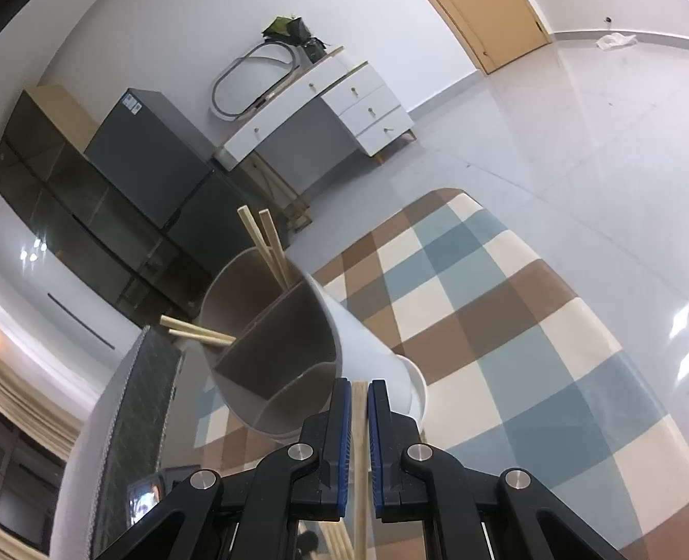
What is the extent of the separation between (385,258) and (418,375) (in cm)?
22.0

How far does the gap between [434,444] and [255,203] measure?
1.777 m

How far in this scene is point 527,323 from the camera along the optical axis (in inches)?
9.31

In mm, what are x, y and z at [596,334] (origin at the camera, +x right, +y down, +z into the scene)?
(193, 37, 184)

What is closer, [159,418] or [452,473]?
[452,473]

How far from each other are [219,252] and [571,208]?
175.7cm

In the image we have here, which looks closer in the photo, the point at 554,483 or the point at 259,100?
the point at 554,483

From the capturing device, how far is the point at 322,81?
1.472 m

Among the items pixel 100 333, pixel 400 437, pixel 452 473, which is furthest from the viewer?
pixel 100 333

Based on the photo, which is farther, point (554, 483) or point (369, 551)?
point (369, 551)

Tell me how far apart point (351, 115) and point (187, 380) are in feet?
5.054

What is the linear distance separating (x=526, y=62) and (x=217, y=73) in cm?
222.6

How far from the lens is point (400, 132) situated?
67.14 inches

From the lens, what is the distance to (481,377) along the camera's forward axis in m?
0.234

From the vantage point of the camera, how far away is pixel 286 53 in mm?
1681

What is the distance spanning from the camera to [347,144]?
7.050 feet

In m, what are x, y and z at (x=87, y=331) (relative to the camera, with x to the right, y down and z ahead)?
(-2.121, 0.363, 1.953)

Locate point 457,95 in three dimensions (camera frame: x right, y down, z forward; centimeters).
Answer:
(80.8, -139.7, 197.1)

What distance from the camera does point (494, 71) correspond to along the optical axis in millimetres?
1923

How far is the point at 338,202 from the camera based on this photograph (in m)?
1.837

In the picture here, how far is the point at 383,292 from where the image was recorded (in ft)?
1.297

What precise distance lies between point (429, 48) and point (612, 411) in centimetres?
248.8

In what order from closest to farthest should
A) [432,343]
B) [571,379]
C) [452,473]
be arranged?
[452,473]
[571,379]
[432,343]
